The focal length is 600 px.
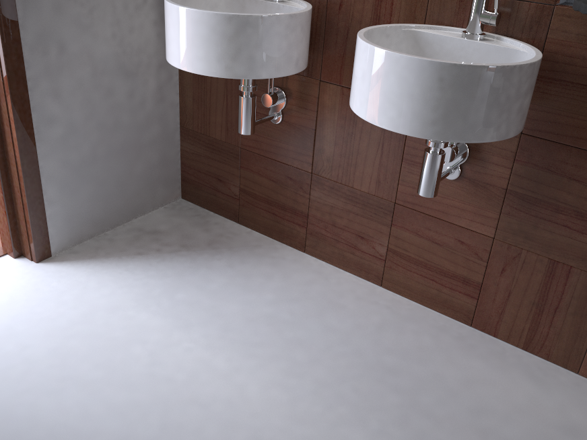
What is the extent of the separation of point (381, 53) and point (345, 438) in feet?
2.94

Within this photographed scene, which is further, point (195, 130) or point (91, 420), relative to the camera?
point (195, 130)

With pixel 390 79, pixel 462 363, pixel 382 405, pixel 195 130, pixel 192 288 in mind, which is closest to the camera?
pixel 390 79

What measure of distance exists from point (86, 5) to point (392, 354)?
139cm

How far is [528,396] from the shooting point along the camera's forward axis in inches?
63.2

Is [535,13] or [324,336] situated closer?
[535,13]

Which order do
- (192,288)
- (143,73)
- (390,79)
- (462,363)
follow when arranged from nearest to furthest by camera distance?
1. (390,79)
2. (462,363)
3. (192,288)
4. (143,73)

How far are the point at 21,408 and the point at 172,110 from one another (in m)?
1.21

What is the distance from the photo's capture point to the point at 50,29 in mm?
1747

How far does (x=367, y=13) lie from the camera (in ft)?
5.51

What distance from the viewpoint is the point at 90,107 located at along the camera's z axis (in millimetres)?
1957

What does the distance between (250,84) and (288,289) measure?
67cm

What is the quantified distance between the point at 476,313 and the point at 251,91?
0.96 metres

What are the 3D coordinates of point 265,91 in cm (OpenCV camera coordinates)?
(-9, -43, 200)

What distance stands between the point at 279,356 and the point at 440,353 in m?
0.47

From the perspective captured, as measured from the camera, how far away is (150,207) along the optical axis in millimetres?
2343

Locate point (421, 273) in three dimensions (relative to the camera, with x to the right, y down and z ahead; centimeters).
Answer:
(40, 17, 189)

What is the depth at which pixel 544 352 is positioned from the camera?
1729mm

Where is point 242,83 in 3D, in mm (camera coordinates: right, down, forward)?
(-155, -417, 1811)

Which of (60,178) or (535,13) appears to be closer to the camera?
(535,13)

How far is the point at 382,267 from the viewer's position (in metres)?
1.97

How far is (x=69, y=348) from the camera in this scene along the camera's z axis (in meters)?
1.65

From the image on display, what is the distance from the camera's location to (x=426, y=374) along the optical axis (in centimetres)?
165
